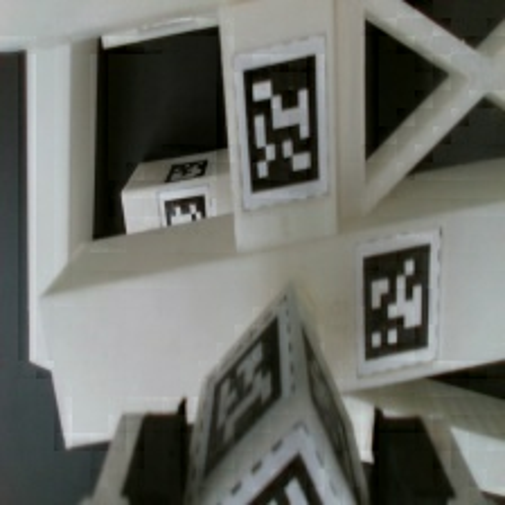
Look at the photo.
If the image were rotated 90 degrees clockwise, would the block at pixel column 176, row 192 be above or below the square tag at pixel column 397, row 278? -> above
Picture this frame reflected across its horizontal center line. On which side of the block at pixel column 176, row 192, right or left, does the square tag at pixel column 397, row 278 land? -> right
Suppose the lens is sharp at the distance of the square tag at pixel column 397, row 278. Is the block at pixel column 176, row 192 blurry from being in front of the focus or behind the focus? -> behind the focus
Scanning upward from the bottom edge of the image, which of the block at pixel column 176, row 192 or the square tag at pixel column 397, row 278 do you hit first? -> the square tag
